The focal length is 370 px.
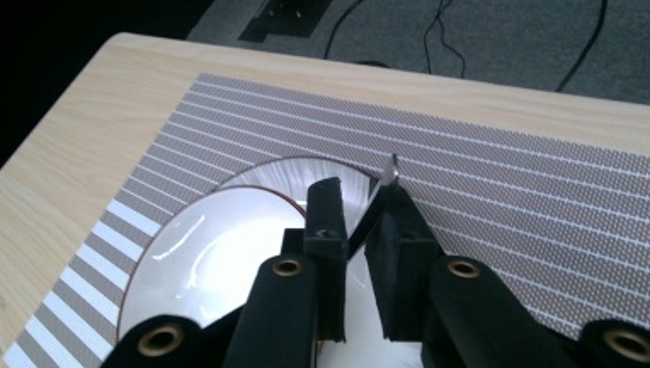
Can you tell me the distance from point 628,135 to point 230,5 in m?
1.709

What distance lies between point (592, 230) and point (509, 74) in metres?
0.952

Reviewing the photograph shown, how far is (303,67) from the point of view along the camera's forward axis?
326mm

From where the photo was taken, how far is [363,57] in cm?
122.2

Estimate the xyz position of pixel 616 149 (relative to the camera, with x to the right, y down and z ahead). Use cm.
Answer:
(16.3, -2.0, 20.9)

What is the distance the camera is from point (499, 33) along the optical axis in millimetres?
1085

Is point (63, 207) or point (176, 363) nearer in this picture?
point (176, 363)

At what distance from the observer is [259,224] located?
0.197 metres

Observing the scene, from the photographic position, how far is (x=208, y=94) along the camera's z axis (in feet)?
1.163

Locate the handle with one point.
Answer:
(382, 200)

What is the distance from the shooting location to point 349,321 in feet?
0.681

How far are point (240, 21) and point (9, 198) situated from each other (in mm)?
1348

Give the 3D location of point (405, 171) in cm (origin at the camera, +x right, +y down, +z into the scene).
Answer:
(5.3, -0.8, 24.6)

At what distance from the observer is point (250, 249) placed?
207mm

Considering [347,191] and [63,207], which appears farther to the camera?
[63,207]

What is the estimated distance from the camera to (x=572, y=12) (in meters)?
1.032

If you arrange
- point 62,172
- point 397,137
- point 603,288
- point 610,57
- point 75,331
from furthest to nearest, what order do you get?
point 610,57 > point 62,172 > point 75,331 > point 397,137 > point 603,288

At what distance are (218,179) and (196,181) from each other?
0.023 metres
